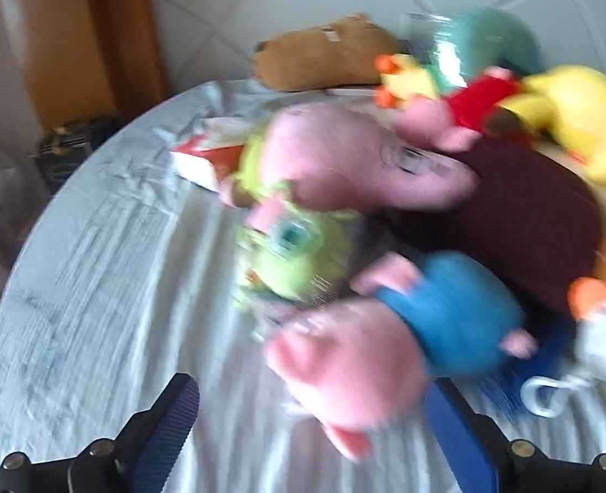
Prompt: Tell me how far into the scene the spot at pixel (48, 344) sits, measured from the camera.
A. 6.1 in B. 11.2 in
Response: B. 11.2 in

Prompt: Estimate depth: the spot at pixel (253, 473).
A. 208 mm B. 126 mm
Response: A. 208 mm

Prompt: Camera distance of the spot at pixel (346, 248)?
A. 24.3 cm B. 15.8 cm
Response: A. 24.3 cm

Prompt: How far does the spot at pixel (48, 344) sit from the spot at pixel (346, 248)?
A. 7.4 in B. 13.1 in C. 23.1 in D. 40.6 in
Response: B. 13.1 in

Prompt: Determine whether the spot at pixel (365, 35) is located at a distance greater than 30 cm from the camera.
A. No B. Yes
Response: B. Yes

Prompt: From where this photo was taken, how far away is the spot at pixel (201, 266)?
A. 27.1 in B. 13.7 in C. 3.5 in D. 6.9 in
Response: B. 13.7 in

